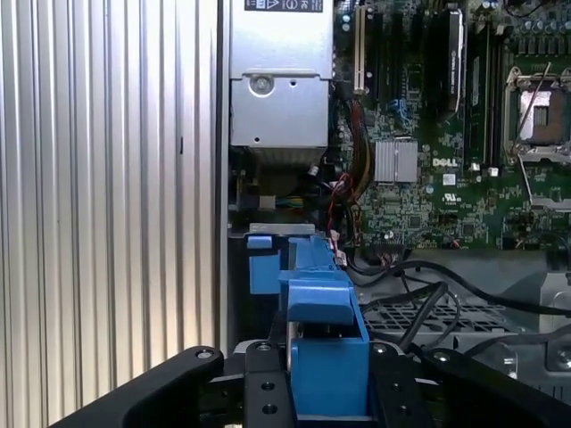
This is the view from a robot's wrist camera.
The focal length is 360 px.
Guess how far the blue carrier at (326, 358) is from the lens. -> ~0.105 meters
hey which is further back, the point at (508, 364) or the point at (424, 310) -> the point at (508, 364)
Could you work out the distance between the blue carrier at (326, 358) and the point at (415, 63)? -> ~0.352 meters
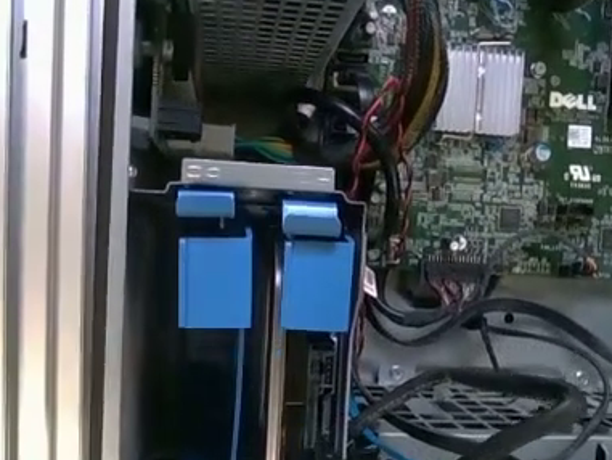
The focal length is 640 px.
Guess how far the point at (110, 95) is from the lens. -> ~0.167 meters
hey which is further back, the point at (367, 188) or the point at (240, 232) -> the point at (367, 188)
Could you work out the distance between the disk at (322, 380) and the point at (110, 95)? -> ~0.100 meters
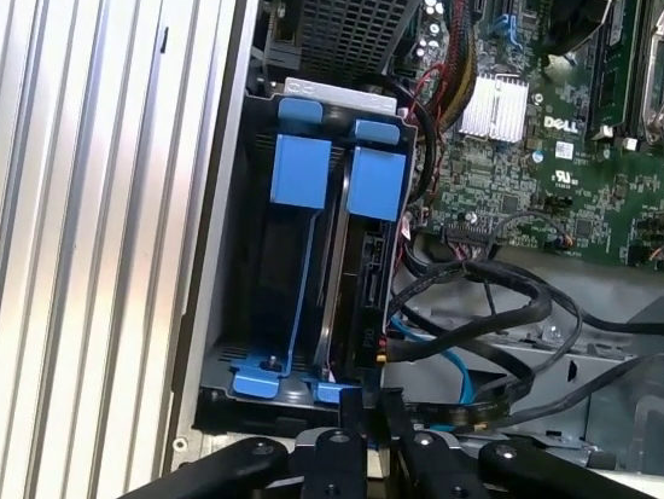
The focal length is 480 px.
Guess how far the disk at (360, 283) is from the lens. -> ~0.187 meters
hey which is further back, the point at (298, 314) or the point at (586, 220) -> the point at (586, 220)
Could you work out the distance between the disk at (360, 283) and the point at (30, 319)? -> ~0.243 meters
